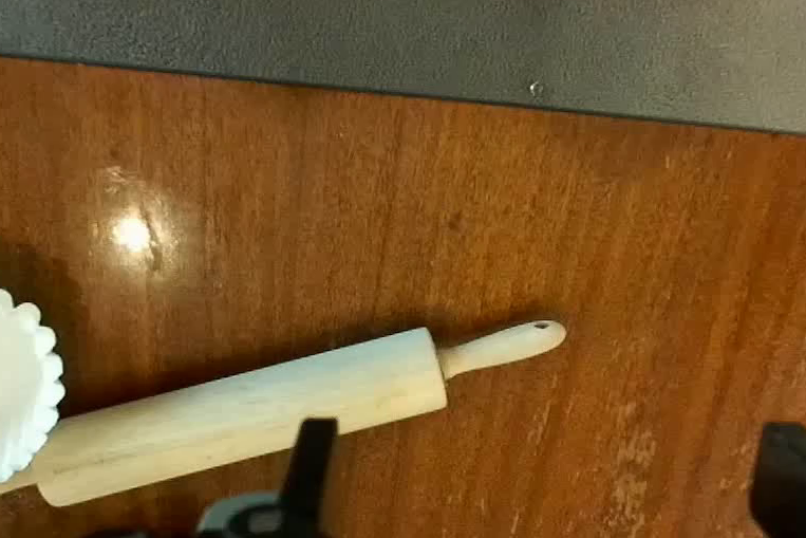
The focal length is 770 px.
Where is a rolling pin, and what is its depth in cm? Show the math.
Pixel: (191, 429)
Endpoints: (229, 377), (249, 457)
Apparent size = √((249 - 229)² + (457 - 377)²) = 82 px
True size ≈ 5.6 cm
Distance from the camera = focal length × true size / apparent size = 770 × 5.6 / 82 = 52.6 cm
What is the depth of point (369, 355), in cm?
51.9
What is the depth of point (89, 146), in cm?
46.6
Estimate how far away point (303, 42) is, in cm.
118.6
